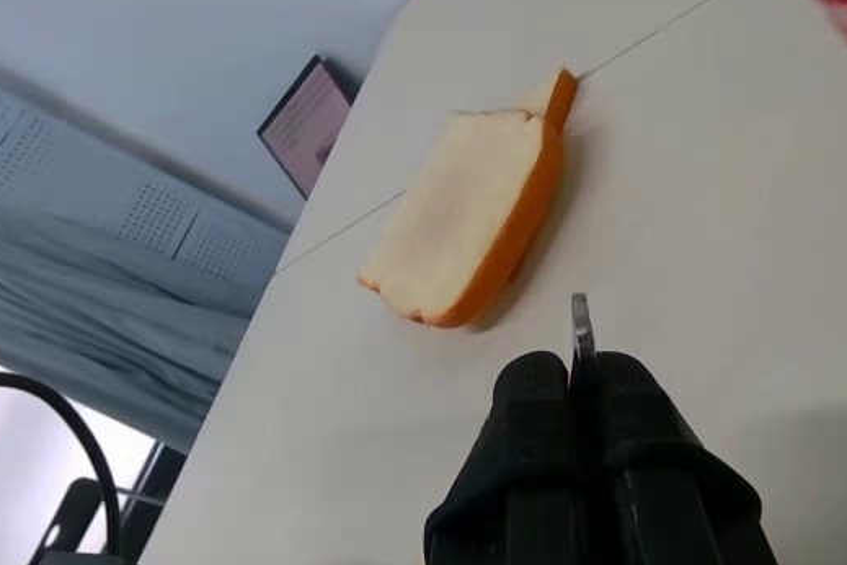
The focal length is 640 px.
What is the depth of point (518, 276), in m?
0.273
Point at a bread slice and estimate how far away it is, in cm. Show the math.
Pixel: (465, 224)
Opposite edges: (410, 318), (528, 114)
Span in pixels = √((528 - 410)² + (318 - 114)²) = 236 px
Real span ≈ 10.4 cm
Distance = focal length · real span / span in pixels = 640 · 10.4 / 236 = 28.2 cm
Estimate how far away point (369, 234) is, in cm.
48.1
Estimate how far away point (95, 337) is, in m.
1.203
